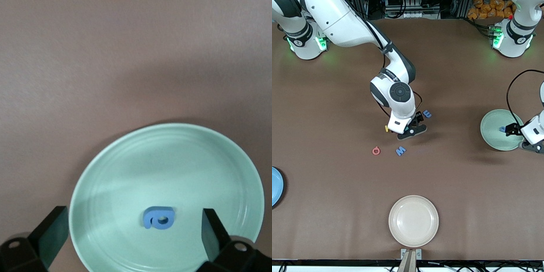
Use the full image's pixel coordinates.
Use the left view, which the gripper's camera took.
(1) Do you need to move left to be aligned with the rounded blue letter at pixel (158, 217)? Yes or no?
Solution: No.
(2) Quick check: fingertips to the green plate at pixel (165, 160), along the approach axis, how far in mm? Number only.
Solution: 77
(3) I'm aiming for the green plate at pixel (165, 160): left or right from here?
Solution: right
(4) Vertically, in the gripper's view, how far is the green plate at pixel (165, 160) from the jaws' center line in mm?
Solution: up 27
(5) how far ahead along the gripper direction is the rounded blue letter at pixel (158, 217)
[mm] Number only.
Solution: 83
